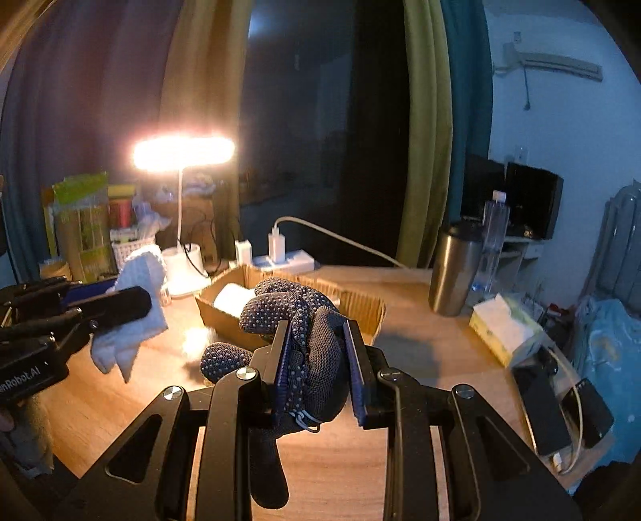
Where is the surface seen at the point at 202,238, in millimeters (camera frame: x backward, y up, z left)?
(-533, 55, 270)

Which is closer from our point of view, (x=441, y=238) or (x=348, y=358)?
(x=348, y=358)

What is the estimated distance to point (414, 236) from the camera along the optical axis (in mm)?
962

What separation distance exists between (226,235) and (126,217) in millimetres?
298

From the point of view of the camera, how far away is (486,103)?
1.025 meters

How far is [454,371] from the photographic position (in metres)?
0.287

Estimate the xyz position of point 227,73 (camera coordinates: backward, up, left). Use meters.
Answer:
(-0.466, 0.486, 0.230)

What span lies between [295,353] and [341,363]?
0.82 inches

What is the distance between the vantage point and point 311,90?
77.7 cm

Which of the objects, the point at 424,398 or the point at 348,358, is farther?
the point at 348,358

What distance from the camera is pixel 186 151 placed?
298mm

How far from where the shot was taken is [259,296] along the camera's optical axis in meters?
0.143

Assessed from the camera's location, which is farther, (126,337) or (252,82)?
(252,82)

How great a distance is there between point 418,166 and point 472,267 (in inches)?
25.24

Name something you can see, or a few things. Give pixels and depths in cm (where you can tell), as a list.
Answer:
- cardboard box (361, 317)
- dark dotted glove (309, 333): 11.6 cm

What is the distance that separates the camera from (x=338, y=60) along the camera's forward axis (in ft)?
2.546

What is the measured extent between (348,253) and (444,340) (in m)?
0.699

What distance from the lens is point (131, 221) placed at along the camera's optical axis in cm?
39.7
